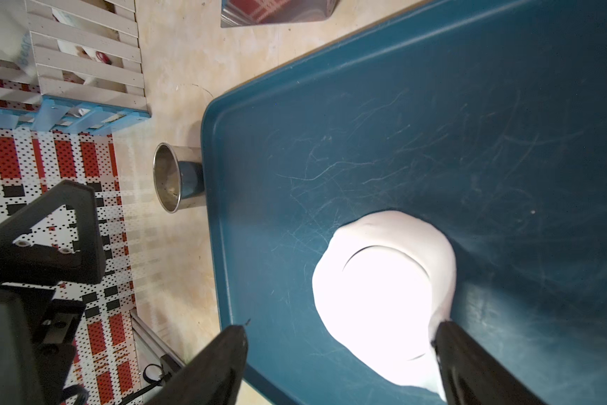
Tell me the horizontal and vertical moves to align the end effector with the blue tray @ (486, 117). Round it. Tell me briefly.
=> Jog 7 cm to the right and 7 cm up.
How should I move, left or right, to get my gripper in line with the dough @ (383, 278)? Tell me briefly.
=> Right!
how much further forward from the fingertips to the blue tray @ (486, 117)
Round it. Tell me briefly.
=> Roughly 5 cm.
